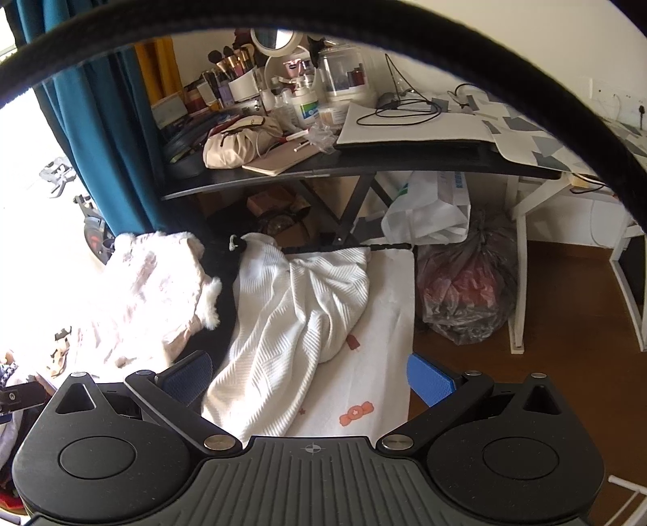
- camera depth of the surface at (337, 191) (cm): 125
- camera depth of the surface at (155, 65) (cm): 76
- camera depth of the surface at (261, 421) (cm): 49
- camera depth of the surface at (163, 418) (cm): 6
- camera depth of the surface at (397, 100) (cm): 82
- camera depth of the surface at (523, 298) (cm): 84
